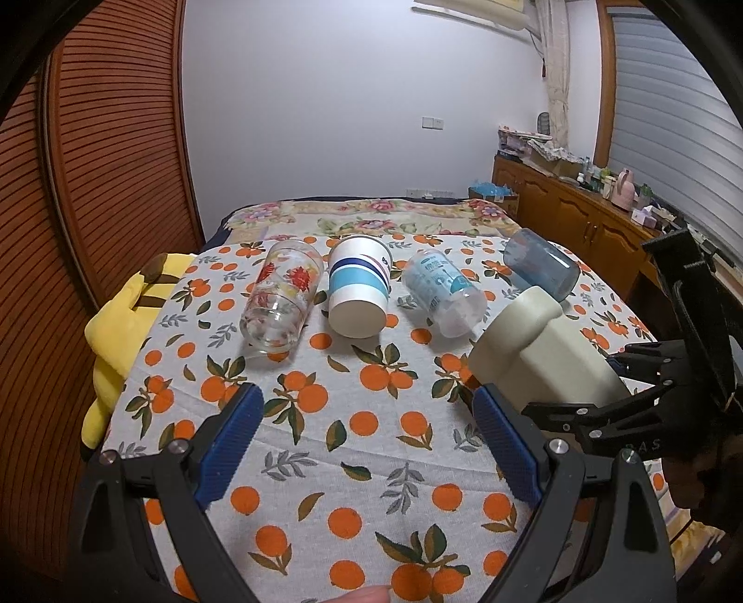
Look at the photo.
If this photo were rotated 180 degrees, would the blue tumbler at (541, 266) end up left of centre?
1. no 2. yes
2.
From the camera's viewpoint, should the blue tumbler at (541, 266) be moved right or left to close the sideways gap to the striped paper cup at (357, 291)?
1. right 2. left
2.
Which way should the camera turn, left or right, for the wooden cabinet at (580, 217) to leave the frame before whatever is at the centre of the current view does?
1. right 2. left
2.
